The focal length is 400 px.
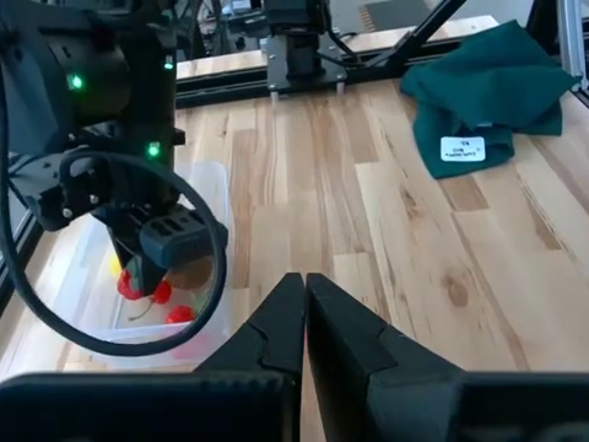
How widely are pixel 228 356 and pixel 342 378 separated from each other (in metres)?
0.023

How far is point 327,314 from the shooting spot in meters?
0.081

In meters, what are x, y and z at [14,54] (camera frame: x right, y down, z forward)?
(-0.146, -0.086, 0.198)

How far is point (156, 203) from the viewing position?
292 millimetres

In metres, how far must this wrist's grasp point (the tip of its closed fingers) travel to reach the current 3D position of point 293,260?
0.320

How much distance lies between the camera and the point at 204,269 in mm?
406

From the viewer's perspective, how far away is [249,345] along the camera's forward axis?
0.065 metres

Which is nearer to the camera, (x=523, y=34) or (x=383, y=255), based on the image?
(x=383, y=255)

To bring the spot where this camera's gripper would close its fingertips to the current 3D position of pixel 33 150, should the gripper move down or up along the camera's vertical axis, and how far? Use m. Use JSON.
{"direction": "up", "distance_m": 0.060}

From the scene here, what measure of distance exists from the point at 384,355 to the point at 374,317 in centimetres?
1.6

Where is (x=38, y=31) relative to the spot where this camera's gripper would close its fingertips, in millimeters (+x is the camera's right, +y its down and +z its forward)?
(-135, -117, 86)

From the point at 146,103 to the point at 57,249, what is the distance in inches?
12.58

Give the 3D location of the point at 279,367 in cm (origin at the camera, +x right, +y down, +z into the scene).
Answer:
(-0.2, 2.2, 5.8)

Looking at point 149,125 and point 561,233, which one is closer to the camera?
point 149,125

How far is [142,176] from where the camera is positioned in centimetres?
27.4

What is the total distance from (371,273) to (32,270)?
39.5cm

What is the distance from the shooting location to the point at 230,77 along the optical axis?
702 millimetres

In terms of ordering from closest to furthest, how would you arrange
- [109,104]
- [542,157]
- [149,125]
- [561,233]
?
[109,104] < [149,125] < [561,233] < [542,157]

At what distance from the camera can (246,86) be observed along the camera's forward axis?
0.677m

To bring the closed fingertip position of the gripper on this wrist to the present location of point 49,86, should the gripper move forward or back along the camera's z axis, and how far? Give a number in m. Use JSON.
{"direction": "forward", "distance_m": 0.089}

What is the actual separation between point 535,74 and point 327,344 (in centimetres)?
57.6

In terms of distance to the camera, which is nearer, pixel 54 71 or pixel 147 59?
pixel 54 71

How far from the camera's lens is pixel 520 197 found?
454 mm

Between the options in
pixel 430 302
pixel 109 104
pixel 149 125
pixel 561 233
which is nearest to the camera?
pixel 109 104

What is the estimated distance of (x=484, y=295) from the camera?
1.232ft

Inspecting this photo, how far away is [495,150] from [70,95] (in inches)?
18.61

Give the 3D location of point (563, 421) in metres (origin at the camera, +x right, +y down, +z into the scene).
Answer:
(0.025, 0.019, 0.038)
